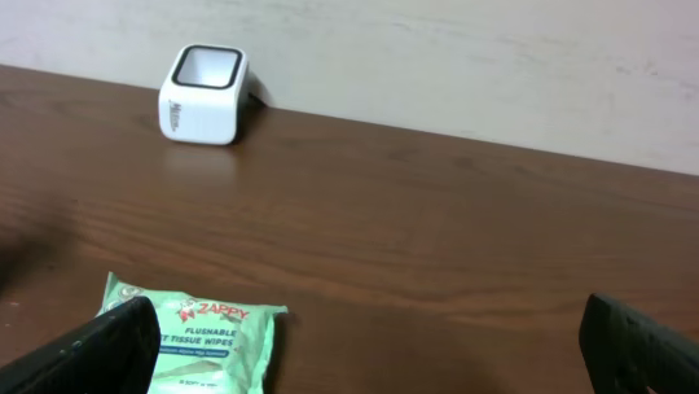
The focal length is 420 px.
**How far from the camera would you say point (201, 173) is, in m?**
The camera is 0.450 m from point (201, 173).

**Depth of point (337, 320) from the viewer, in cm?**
The camera is 30.2 cm from point (337, 320).

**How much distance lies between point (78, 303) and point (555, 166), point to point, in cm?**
It's about 54.6 cm.

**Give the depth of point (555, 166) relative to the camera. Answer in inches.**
Point (555, 166) sits about 21.9 in away.

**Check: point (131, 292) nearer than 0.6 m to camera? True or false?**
True

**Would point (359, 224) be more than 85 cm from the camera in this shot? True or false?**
False

